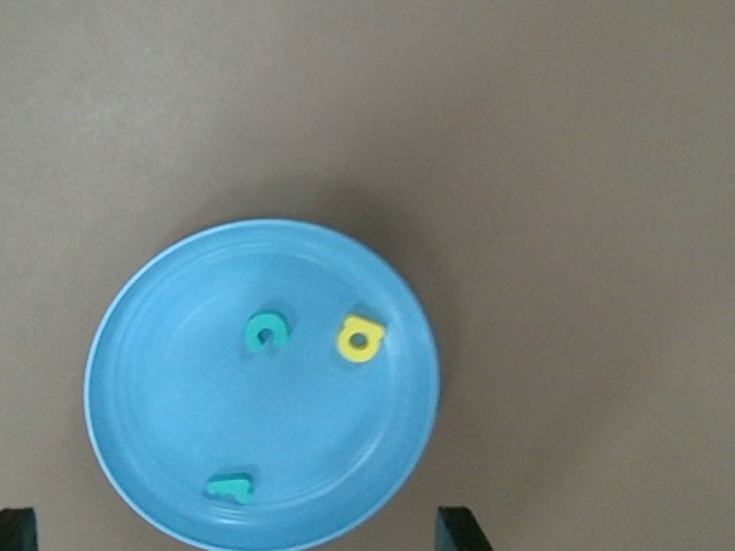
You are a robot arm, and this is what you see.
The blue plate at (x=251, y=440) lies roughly 23.9 cm from the fingertips.
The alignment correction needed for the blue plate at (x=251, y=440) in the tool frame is 0.8 cm to the left and 6.2 cm down.
